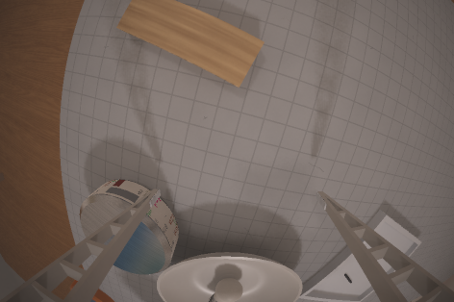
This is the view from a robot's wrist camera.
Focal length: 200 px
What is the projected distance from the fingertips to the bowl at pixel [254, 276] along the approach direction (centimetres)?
1.7
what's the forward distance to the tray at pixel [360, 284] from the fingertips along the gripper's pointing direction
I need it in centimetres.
2.6
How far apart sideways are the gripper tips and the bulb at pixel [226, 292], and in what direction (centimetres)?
left: 1.1
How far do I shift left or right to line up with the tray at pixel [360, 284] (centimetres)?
right: 17.6
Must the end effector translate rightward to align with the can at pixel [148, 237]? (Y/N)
N
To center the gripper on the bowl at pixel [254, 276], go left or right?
right
